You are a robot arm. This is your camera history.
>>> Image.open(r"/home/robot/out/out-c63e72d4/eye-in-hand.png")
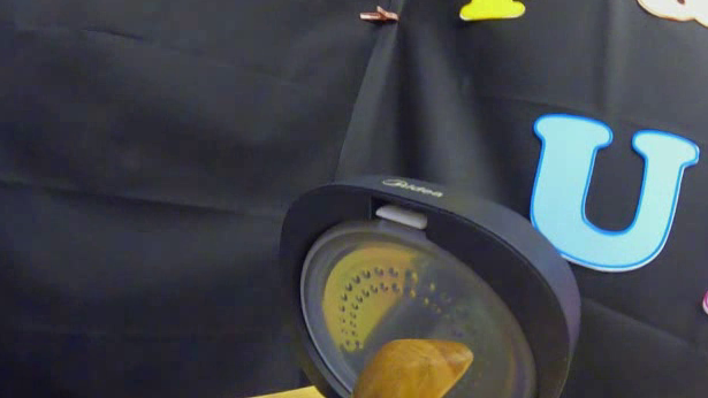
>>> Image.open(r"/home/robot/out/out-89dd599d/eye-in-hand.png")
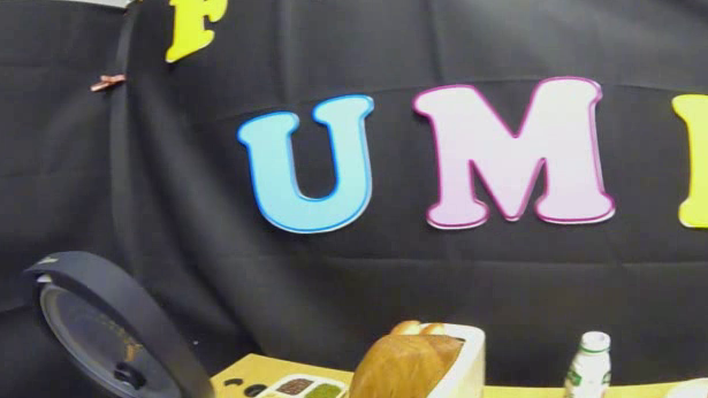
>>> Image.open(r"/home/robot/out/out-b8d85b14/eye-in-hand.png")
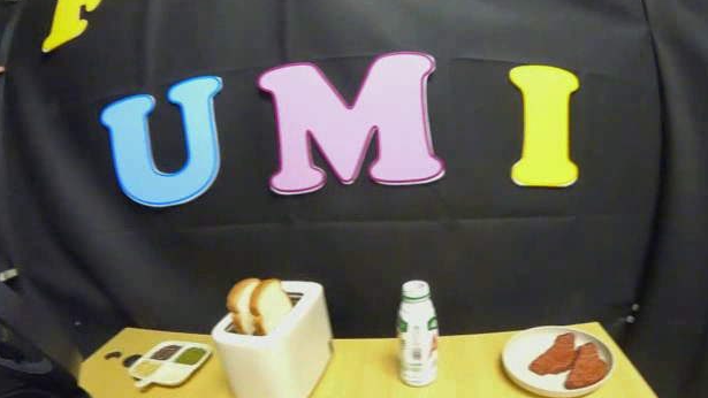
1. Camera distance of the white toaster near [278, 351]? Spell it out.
nineteen inches
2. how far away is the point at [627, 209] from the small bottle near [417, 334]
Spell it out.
twenty-seven inches
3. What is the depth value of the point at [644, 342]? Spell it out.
twenty-eight inches
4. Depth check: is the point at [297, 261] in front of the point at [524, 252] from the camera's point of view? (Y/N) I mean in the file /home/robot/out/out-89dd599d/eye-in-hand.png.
N
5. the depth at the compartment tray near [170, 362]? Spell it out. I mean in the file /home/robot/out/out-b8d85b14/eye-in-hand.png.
twenty-four inches
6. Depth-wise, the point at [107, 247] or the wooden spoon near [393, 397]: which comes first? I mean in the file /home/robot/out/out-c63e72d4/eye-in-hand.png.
the wooden spoon near [393, 397]
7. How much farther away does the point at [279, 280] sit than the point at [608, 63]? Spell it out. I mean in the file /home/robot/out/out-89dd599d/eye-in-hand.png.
ten inches
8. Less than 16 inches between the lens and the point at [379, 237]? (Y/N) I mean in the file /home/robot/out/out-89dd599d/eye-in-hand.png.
N
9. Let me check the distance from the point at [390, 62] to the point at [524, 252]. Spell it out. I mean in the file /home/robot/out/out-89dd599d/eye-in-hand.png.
twenty inches
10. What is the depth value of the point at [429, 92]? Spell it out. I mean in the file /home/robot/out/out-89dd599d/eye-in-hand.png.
twenty-eight inches
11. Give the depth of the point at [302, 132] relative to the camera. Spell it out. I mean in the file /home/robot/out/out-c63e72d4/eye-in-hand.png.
forty-two inches
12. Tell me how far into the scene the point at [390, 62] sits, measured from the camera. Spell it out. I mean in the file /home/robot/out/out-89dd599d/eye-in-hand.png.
twenty-nine inches
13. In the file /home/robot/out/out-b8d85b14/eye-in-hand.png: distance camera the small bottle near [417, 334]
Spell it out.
twenty-one inches
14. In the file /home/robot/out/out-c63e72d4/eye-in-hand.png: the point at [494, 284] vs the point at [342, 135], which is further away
the point at [342, 135]
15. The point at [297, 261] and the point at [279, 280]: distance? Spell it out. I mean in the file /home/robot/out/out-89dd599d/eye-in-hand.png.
three inches
